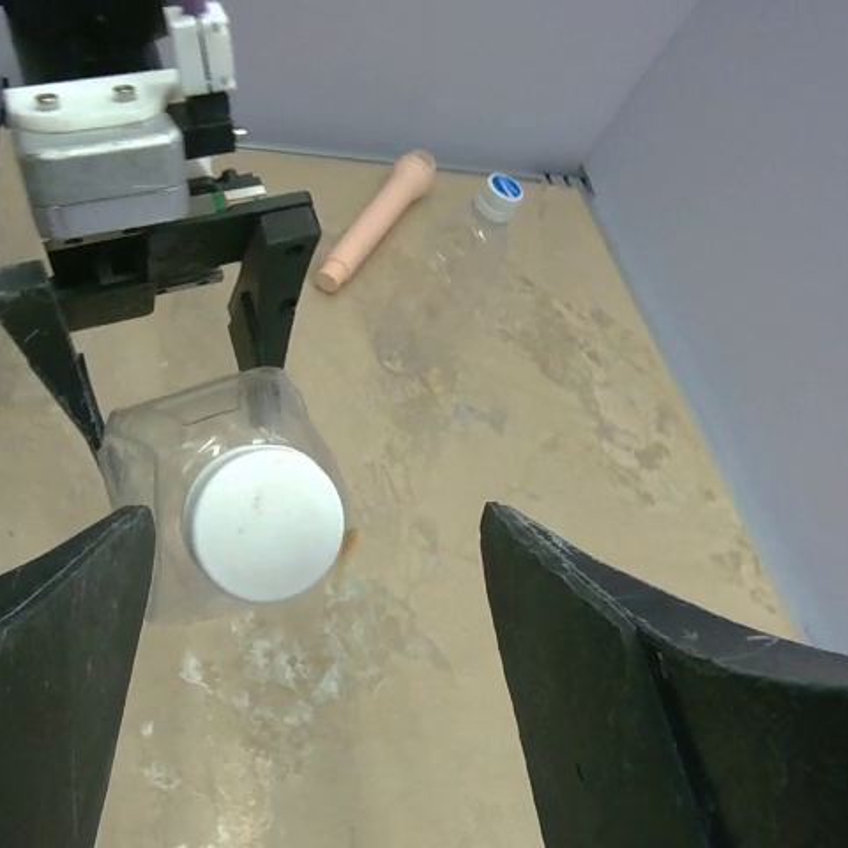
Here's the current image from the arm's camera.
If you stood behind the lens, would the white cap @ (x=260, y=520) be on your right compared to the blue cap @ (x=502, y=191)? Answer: no
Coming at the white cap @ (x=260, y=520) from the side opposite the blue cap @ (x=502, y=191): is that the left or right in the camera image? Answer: left
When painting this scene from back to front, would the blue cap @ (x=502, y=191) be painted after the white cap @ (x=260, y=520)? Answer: no
